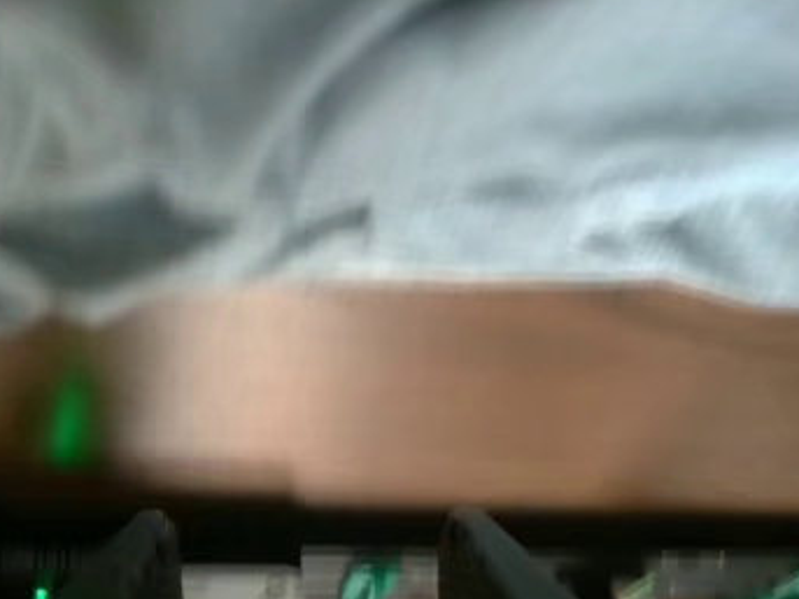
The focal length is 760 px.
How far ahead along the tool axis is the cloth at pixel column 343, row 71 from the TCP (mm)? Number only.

94

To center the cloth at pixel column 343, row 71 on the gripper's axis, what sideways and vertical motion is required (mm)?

right: 7 / up: 41

